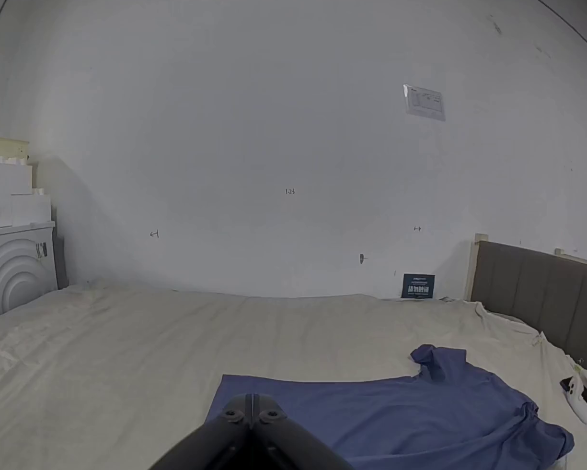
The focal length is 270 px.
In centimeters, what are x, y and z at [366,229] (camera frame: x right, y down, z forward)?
(33.0, -3.0, 121.4)

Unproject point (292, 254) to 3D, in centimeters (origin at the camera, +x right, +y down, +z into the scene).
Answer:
(-0.4, 8.5, 120.7)

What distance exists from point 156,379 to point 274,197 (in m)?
0.896

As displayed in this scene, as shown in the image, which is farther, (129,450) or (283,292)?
(283,292)

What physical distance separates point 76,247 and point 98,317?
75.4 centimetres

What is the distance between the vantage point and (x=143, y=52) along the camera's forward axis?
3.677 feet

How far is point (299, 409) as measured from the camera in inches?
16.40

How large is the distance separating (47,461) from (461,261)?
1.619 meters

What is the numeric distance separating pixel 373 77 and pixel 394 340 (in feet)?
3.794

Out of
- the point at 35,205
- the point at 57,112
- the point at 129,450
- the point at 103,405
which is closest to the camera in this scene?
the point at 129,450

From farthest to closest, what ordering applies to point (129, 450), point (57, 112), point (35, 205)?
point (57, 112) > point (35, 205) > point (129, 450)

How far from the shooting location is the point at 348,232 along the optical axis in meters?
1.212

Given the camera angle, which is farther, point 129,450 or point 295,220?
point 295,220

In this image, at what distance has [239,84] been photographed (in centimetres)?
115.6

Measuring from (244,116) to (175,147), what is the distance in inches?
13.73

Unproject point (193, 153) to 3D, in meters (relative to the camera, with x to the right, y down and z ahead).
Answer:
(-0.444, -0.388, 1.170)

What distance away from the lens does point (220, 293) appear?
1121 mm

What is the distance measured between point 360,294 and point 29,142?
216.6 cm

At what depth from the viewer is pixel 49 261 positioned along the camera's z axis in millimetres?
1003

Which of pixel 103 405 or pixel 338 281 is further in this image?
pixel 338 281

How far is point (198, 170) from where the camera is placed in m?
1.175

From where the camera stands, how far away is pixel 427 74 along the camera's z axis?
46.22 inches

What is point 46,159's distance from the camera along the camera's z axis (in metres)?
1.134
